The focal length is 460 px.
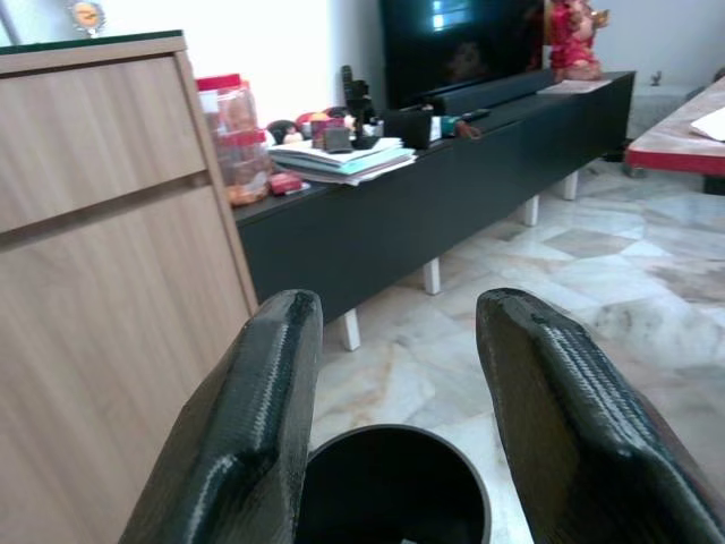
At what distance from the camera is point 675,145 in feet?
1.599

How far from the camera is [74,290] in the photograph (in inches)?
23.13

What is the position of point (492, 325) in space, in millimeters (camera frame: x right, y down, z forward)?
(25, 11, 93)

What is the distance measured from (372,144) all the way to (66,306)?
2.432 feet

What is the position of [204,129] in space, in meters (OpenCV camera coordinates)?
(-0.225, -0.194, 0.644)

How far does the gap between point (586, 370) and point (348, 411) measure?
3.867ft

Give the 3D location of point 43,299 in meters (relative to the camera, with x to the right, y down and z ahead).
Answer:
(-0.396, 0.038, 0.567)

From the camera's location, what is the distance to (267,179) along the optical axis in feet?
3.407

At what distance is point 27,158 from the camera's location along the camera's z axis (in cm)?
51.3

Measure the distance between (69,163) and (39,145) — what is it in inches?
1.34

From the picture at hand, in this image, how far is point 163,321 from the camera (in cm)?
68.3

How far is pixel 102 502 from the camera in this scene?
0.697 metres

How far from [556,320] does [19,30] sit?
3.881 ft

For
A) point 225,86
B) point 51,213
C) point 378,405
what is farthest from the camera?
point 378,405

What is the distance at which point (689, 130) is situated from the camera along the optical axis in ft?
1.720

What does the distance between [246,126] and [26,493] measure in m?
0.734

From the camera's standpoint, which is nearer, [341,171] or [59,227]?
[59,227]

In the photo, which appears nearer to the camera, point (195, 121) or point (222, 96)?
point (195, 121)

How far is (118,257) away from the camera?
2.013ft

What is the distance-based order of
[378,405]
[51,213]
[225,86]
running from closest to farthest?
[51,213], [225,86], [378,405]

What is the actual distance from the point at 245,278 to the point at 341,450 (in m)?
0.328

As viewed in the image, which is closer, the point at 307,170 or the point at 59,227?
the point at 59,227

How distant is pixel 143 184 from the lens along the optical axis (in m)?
0.609
